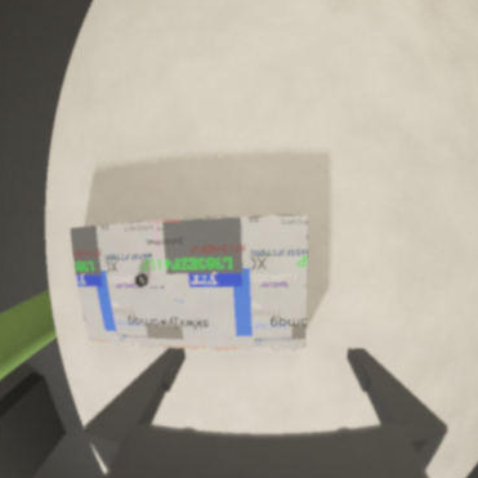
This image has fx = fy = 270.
Operator: Relative to the gripper, how far over to the left or right is the box at (195, 282)?
a) 5.2 cm right
b) 5.2 cm left
Robot: b
Operator: Is the nut at (137, 280) positioned to the left or right of the gripper in this frame?
a) right
b) left
Robot: b
Operator: Is the spot at pixel (218, 107) to your left, gripper-wise?
a) Yes
b) No
Robot: a
Operator: Please estimate the fingertips' distance from the spot at pixel (101, 305).
a) 16.3 cm
b) 8.7 cm
c) 2.5 cm
d) 4.7 cm
Robot: a
Operator: Depth estimate for the box at (195, 282), please.
a) 37.4 cm
b) 19.4 cm
Robot: b
Operator: Along the gripper's pointing direction, how far is the fingertip plane from the nut at (137, 280)?
a) 3.7 cm
b) 7.9 cm
c) 1.7 cm
Robot: b
